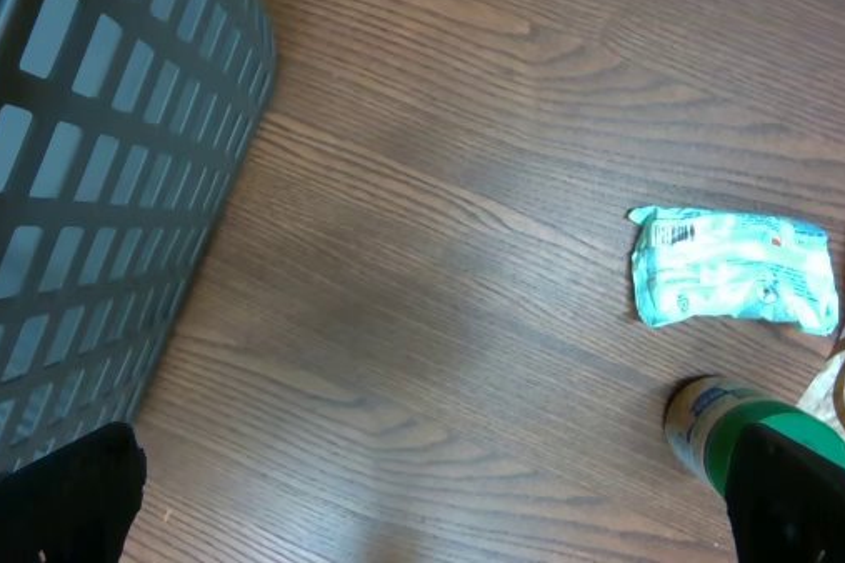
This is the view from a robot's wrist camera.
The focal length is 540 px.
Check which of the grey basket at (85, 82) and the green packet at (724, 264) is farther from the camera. That would be the green packet.
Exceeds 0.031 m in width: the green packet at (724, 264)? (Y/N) Y
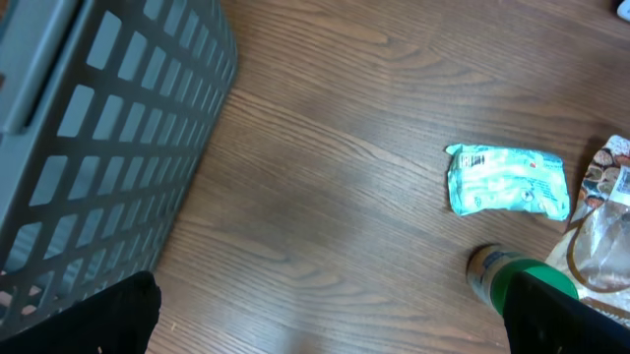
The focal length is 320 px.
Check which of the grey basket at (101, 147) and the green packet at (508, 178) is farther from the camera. That would be the green packet.
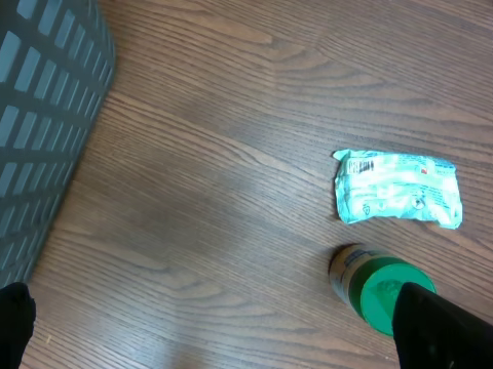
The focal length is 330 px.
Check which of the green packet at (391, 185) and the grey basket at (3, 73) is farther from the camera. That would be the green packet.
